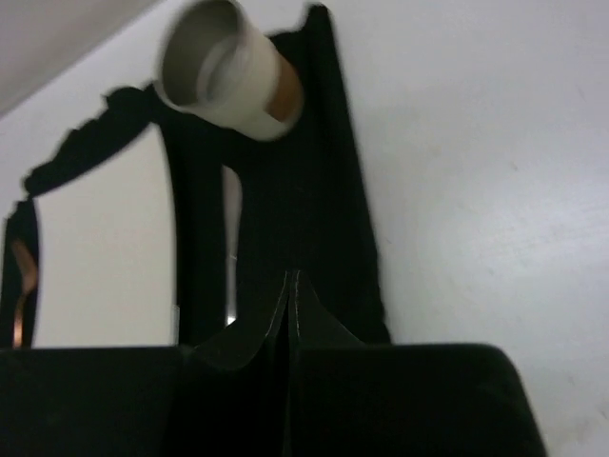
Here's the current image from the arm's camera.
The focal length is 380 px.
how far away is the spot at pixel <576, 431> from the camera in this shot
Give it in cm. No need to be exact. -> around 18 centimeters
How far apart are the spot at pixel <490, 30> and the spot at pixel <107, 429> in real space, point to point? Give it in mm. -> around 299 millimeters
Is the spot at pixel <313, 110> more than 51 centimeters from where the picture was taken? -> no
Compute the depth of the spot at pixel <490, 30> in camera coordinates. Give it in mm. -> around 248 millimeters
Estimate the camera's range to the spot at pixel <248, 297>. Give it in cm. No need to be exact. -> around 28 centimeters
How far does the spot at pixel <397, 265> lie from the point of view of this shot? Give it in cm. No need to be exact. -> around 24 centimeters
